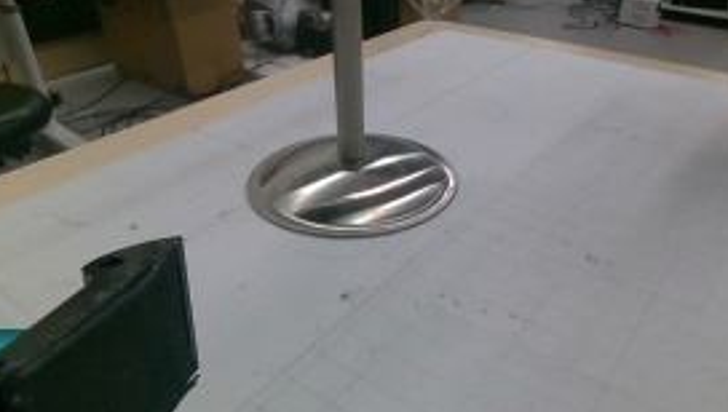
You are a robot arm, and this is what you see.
* **the surface at column 103, row 121 depth value (cm):** 206.9
* **the surface at column 325, row 258 camera depth (cm):** 34.3
* **distance the surface at column 65, row 1 to the surface at column 325, row 258 (cm):** 236.5
* **the surface at column 723, row 266 depth (cm):** 32.4
* **nearer item, the surface at column 65, row 1 vs the surface at column 180, row 303:** surface at column 180, row 303
* **depth to the surface at column 129, row 73 (cm):** 239.6
